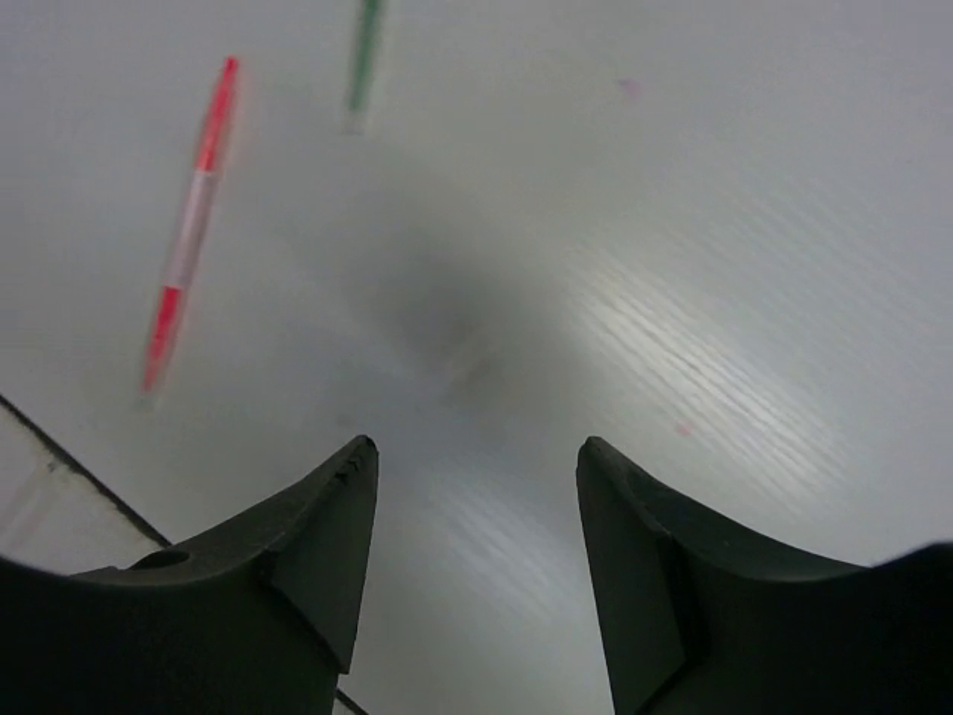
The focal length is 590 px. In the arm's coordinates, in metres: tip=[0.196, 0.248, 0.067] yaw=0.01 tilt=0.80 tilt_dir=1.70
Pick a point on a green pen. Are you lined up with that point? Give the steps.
Green pen: pixel (365, 78)
Spot straight below the gripper: (503, 411)
Error right in the picture ≈ -0.052 m
Error up in the picture ≈ 0.129 m
Picture right, in the arm's axes = (cos(yaw), sin(yaw)) = (cos(0.01), sin(0.01)) = (1.000, 0.010)
Picture up, in the arm's axes = (-sin(yaw), cos(yaw)) = (-0.010, 1.000)
Move = error right × picture right + error up × picture up = -0.052 × (1.000, 0.010) + 0.129 × (-0.010, 1.000) = (-0.053, 0.128) m
Target = tip + move = (0.196, 0.248) + (-0.053, 0.128) = (0.143, 0.376) m
Length of the move = √((-0.053)² + 0.128²) = 0.139 m
Lined up (within 0.02 m)? 0.139 ≥ 0.02, so no
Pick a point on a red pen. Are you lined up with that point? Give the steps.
Red pen: pixel (176, 279)
Spot straight below the gripper: (503, 411)
Error right in the picture ≈ -0.133 m
Error up in the picture ≈ 0.054 m
Picture right, in the arm's axes = (cos(yaw), sin(yaw)) = (cos(0.01), sin(0.01)) = (1.000, 0.010)
Picture up, in the arm's axes = (-sin(yaw), cos(yaw)) = (-0.010, 1.000)
Move = error right × picture right + error up × picture up = -0.133 × (1.000, 0.010) + 0.054 × (-0.010, 1.000) = (-0.134, 0.053) m
Target = tip + move = (0.196, 0.248) + (-0.134, 0.053) = (0.062, 0.301) m
Length of the move = √((-0.134)² + 0.053²) = 0.144 m
Lined up (within 0.02 m)? 0.144 ≥ 0.02, so no
